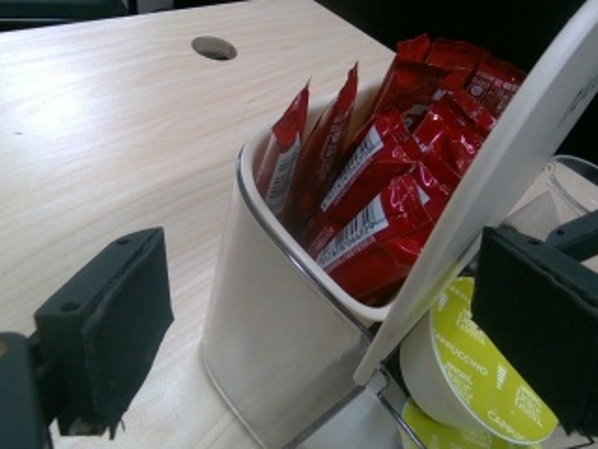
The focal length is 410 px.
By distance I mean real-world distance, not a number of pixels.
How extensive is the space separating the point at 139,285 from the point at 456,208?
0.06m

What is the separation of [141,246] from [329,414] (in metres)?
0.09

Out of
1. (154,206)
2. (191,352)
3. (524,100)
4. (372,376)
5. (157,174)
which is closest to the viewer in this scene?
(524,100)

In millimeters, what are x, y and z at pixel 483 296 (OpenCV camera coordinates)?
(40, 16, 91)

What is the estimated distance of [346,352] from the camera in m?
0.11

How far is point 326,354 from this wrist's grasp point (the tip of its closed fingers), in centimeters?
3.1

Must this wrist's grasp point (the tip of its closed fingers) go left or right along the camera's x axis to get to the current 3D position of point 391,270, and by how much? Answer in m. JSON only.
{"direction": "right", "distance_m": 0.022}

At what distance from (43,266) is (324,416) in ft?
0.60

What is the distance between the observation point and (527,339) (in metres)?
0.08

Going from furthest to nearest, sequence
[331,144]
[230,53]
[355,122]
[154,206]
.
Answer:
[230,53] > [154,206] > [355,122] > [331,144]

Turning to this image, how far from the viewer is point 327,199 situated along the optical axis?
0.489ft

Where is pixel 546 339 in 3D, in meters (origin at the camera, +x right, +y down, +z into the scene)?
(0.045, 0.021, 0.076)

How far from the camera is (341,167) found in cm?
15.5

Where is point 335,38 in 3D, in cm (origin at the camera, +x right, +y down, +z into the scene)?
(4.8, -24.7, 54.0)

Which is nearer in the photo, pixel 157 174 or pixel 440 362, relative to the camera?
pixel 440 362

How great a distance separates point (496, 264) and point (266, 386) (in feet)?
0.36

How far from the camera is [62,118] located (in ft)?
0.99

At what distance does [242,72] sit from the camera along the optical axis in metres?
0.42

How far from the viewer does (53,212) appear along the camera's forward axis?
0.25m

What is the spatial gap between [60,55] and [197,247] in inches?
9.40

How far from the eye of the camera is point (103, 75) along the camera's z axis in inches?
13.79

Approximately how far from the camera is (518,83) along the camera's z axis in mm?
192

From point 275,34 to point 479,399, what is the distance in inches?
18.87

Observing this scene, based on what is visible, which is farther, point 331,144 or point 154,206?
point 154,206

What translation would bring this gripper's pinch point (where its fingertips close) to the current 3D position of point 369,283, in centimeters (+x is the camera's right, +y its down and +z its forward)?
(1.6, 1.0, 0.8)

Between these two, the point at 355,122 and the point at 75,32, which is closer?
the point at 355,122

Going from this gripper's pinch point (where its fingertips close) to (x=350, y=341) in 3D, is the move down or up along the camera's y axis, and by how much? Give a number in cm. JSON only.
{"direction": "down", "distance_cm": 2.3}
